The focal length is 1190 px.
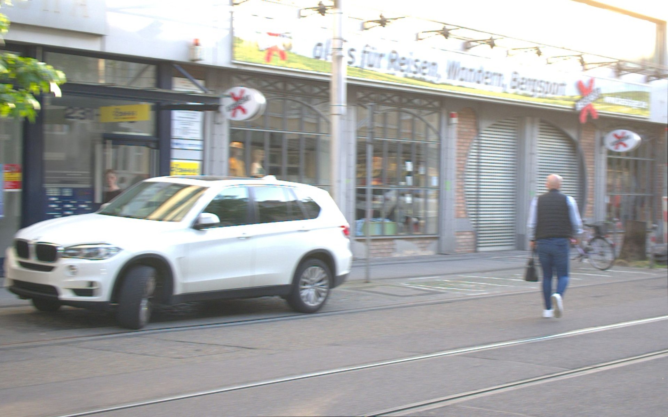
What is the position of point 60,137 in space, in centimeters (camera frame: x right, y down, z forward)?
(-517, -127, 2271)

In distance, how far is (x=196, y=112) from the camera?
2037 cm

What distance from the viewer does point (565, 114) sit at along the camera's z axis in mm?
30279

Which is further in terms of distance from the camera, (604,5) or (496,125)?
(604,5)

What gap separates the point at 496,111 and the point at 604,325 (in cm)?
1441

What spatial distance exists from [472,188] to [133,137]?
9702 mm

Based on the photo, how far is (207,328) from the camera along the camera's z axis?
14.6 metres

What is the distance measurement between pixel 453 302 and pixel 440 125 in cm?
958

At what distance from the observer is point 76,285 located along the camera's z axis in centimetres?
1319

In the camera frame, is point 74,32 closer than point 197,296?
No

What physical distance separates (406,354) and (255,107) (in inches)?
398

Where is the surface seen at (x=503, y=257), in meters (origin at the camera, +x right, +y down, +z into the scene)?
(4.24, 1.29, 29.35)

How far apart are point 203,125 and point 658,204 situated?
18705 millimetres

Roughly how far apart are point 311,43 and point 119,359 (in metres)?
12.0

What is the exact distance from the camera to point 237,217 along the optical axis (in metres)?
16.6

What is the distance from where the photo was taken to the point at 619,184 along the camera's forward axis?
3530 cm

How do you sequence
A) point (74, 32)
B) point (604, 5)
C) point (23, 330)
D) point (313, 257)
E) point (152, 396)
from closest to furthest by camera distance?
point (152, 396)
point (23, 330)
point (313, 257)
point (74, 32)
point (604, 5)

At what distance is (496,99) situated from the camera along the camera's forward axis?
27.7 meters

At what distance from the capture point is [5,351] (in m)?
12.2

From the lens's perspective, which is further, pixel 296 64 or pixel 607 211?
pixel 607 211

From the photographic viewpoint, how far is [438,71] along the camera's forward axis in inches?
1020

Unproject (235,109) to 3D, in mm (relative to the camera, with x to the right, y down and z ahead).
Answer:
(-1760, -1713, 21718)

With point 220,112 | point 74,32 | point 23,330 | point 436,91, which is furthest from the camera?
point 436,91
